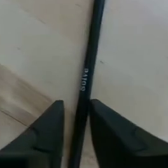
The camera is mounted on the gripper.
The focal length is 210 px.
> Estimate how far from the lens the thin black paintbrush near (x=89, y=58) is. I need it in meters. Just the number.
0.105
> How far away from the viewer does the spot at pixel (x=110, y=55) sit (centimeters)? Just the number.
10.8
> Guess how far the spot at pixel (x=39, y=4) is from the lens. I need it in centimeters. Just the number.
9.9
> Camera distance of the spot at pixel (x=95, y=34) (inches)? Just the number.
4.1
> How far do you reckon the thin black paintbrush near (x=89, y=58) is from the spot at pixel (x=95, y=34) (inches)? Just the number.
0.5
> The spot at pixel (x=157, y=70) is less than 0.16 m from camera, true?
yes
